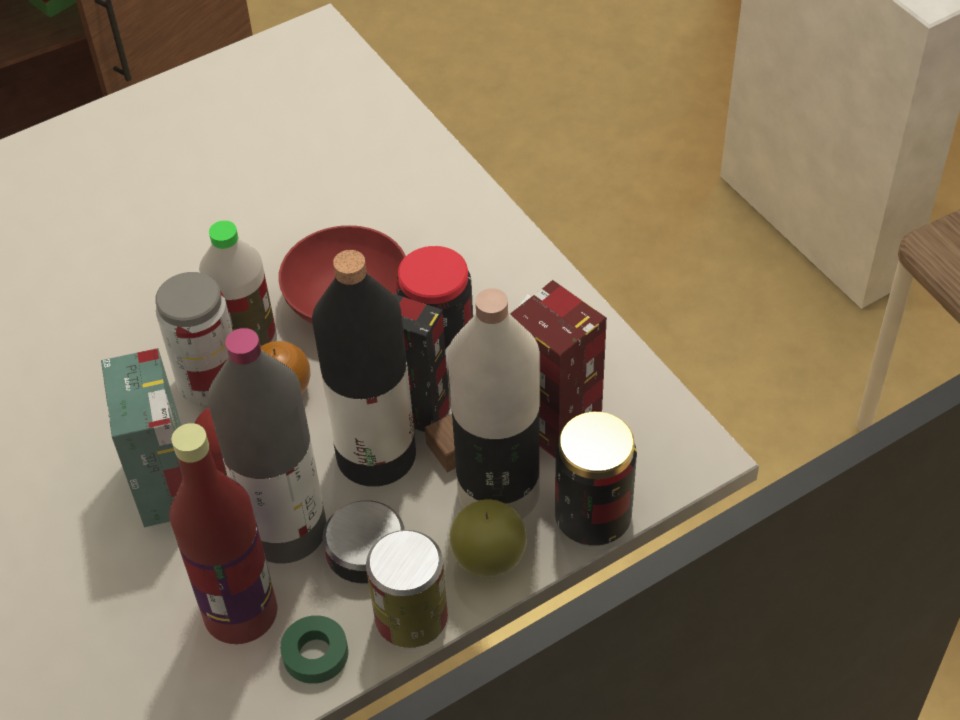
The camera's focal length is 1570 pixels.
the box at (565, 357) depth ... 158 cm
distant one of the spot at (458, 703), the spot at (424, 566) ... the spot at (424, 566)
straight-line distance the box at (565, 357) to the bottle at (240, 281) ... 38 cm
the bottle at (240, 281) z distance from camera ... 171 cm
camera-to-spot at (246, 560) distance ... 148 cm
